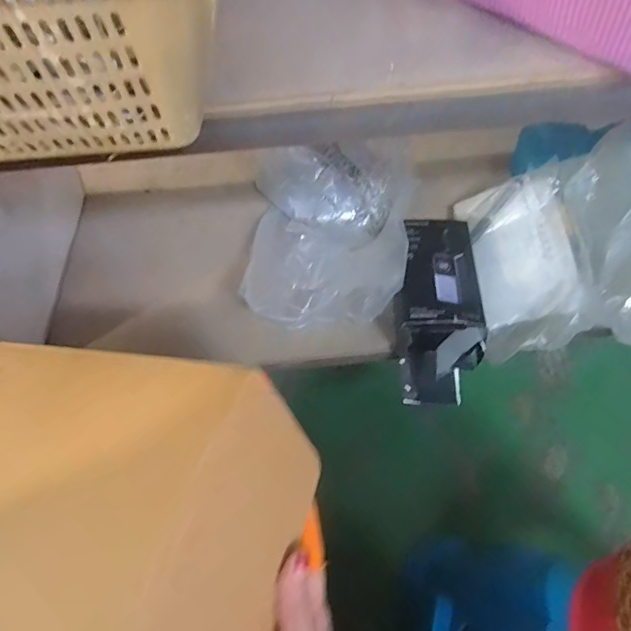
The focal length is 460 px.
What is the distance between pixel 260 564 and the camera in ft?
0.898

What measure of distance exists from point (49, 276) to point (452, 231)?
1.925 feet

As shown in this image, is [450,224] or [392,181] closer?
[450,224]

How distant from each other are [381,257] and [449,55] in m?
0.318

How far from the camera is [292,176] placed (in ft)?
2.414

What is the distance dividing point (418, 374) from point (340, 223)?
0.879 ft

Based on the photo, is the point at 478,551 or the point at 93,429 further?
the point at 478,551

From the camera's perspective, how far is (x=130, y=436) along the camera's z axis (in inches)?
11.64

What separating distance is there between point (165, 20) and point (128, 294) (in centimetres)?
54.3

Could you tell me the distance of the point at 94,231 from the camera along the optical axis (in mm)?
767

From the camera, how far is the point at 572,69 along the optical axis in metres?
0.317

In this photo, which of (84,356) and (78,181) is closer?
(84,356)

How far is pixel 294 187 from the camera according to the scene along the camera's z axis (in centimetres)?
73.3

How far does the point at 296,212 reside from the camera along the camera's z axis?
0.747 meters

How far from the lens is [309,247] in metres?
0.675

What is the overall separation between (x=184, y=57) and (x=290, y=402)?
65.4 cm

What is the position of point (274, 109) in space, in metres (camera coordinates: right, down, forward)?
(-0.027, -0.137, 0.307)

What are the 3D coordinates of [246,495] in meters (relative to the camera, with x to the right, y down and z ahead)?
(-0.042, 0.110, 0.284)

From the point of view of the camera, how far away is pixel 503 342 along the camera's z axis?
617 mm

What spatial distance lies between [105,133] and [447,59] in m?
0.239

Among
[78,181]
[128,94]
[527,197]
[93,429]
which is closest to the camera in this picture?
[128,94]

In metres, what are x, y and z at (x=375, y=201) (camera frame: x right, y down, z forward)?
(0.094, -0.178, 0.720)

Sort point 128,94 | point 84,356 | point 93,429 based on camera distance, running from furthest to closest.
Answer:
point 84,356 > point 93,429 > point 128,94
